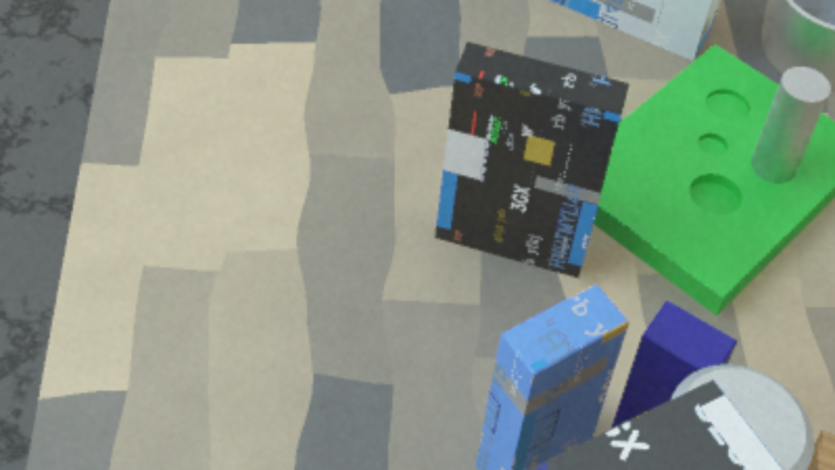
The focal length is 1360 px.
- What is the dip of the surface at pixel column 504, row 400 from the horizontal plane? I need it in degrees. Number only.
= 90
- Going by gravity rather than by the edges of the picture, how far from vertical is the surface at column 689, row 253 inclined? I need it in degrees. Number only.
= 90
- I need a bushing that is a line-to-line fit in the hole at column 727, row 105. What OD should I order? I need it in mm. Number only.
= 25
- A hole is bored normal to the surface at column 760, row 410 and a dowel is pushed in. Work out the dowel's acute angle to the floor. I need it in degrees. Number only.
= 90
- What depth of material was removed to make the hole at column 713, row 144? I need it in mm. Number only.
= 4
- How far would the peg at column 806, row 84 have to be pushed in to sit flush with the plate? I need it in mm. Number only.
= 64
